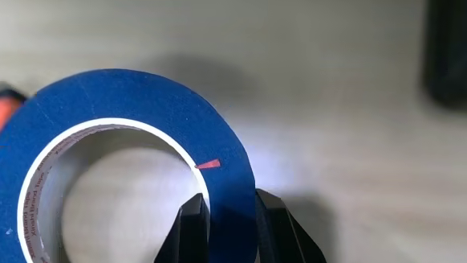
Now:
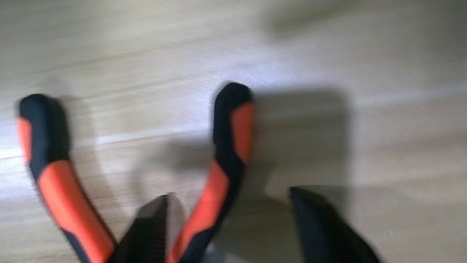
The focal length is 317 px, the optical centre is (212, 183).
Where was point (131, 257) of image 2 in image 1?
on the gripper
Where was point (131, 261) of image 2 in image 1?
on the gripper
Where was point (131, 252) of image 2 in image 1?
on the gripper
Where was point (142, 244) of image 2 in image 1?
on the gripper
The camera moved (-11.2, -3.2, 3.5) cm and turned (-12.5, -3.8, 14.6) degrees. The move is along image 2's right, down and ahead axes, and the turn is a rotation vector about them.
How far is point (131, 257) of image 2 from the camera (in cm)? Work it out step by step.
In image 1: it moves with the camera, so can't triangulate
Depth ≈ 9.0 cm
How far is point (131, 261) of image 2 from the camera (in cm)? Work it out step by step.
In image 1: it moves with the camera, so can't triangulate
Depth ≈ 8.9 cm
